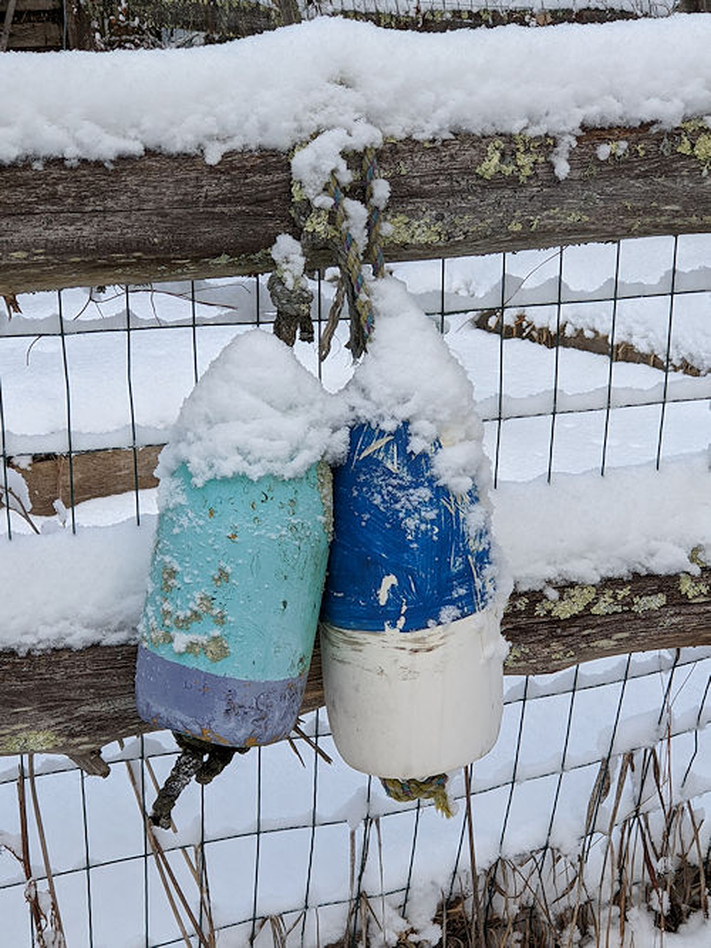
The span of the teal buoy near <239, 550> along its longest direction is 0.3 metres.
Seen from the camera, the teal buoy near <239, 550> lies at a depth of 1.2 metres.
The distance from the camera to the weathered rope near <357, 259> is 1.3 metres.
